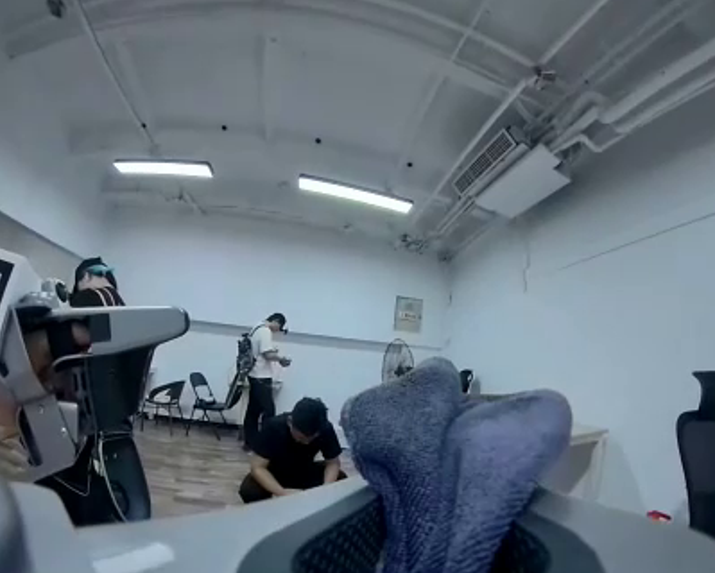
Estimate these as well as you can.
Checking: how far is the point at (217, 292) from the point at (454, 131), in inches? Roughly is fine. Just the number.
146
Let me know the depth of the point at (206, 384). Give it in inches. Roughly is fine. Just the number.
138
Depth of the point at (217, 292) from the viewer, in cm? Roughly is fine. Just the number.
398
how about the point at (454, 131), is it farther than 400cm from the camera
No.
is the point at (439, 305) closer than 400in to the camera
Yes.
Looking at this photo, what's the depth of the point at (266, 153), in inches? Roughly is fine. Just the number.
127
